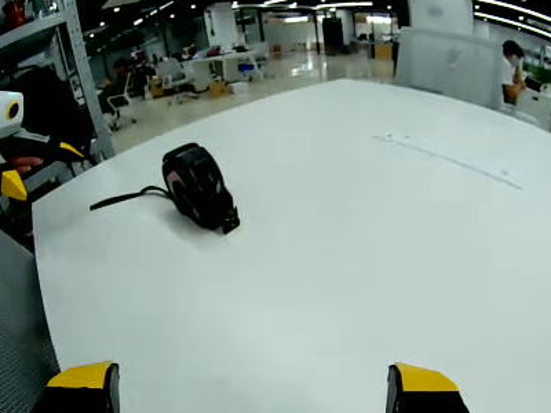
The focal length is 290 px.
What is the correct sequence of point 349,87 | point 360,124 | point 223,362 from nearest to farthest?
point 223,362 < point 360,124 < point 349,87

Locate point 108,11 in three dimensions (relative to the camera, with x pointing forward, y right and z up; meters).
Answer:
(4.235, -3.285, 4.058)

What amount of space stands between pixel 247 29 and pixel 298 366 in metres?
6.434

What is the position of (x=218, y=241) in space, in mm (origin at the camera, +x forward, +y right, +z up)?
(289, -57, -35)

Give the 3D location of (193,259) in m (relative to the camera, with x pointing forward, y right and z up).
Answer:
(0.270, -0.079, -0.051)

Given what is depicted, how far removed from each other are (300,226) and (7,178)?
0.343m

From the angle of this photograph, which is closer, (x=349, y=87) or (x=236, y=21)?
(x=349, y=87)

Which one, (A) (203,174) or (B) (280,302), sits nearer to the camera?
(B) (280,302)

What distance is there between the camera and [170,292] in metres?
0.236

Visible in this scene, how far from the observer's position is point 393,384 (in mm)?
89

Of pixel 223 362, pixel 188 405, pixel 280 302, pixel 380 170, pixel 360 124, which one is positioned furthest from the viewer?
pixel 360 124

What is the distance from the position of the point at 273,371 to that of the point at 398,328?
96 millimetres

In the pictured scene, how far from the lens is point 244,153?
0.474 metres

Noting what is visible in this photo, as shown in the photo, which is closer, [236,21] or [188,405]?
[188,405]

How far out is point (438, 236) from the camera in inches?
10.45

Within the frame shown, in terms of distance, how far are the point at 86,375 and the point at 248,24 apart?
21.346 ft

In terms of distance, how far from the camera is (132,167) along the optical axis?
517mm

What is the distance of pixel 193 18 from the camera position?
16.742 feet

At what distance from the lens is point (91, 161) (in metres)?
0.992

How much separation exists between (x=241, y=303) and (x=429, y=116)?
589mm

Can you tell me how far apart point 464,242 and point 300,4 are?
6678 millimetres

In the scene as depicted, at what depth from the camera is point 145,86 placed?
4.867 m

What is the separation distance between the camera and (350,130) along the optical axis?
1.697ft
